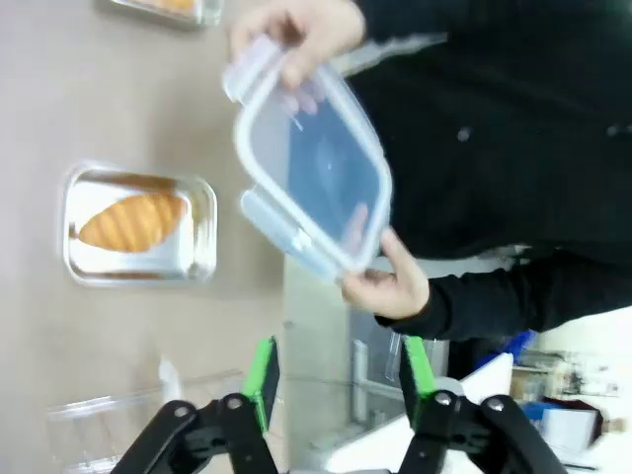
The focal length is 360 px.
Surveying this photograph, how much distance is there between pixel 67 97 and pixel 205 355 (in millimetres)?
398

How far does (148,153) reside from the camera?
42.2 cm

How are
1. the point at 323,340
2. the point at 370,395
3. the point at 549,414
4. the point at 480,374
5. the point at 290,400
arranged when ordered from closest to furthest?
1. the point at 480,374
2. the point at 290,400
3. the point at 323,340
4. the point at 370,395
5. the point at 549,414

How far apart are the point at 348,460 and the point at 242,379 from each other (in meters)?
0.355

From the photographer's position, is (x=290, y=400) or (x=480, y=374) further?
(x=290, y=400)

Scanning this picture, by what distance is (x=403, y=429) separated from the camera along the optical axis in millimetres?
811

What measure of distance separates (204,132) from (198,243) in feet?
0.520

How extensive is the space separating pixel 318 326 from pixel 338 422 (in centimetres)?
61.0

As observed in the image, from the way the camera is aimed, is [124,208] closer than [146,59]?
Yes

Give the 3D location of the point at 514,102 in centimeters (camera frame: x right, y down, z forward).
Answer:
(23.0, -16.8, 34.4)

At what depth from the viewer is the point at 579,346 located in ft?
10.712

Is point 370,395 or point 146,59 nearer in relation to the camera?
point 146,59

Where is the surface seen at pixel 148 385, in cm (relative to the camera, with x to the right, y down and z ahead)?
(-22.4, 18.4, 41.7)

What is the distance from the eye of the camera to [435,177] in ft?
1.456

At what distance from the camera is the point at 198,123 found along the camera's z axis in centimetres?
47.0

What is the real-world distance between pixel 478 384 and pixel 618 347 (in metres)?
3.327

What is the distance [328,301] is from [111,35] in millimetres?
1631

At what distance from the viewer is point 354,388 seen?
196.5 cm

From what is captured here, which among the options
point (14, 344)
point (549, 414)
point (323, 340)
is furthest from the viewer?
point (549, 414)

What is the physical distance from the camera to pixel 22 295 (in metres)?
0.314

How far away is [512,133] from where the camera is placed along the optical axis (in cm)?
35.7

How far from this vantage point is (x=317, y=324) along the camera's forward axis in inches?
70.50

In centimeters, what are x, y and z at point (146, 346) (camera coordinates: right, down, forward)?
(-22.1, 12.9, 41.9)
